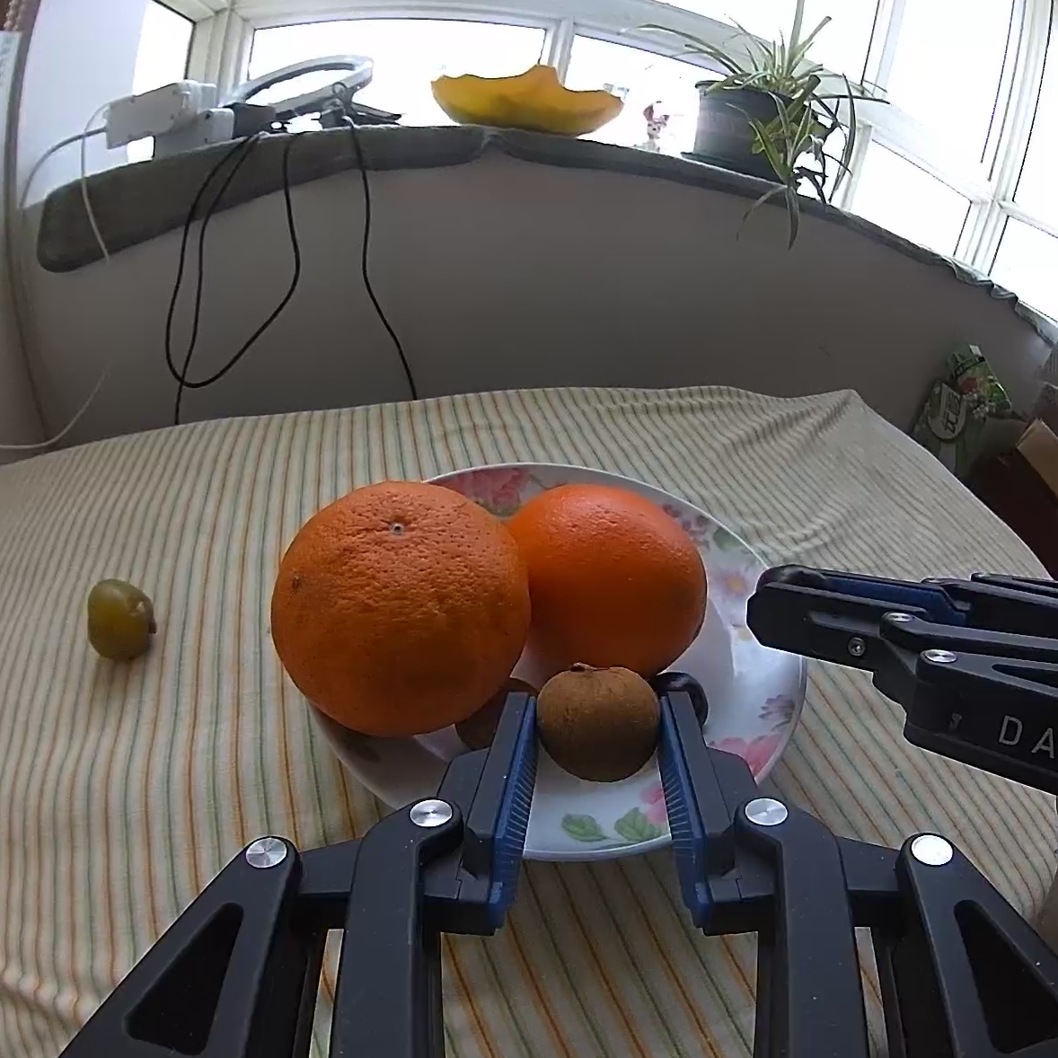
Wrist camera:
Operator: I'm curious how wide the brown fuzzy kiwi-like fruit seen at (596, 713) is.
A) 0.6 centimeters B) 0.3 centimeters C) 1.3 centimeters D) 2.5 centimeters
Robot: D) 2.5 centimeters
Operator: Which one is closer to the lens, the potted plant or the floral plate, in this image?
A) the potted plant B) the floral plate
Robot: B) the floral plate
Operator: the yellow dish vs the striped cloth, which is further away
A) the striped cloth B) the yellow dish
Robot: B) the yellow dish
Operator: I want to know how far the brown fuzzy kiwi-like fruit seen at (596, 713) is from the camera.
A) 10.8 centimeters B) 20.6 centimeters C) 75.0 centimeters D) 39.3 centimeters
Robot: A) 10.8 centimeters
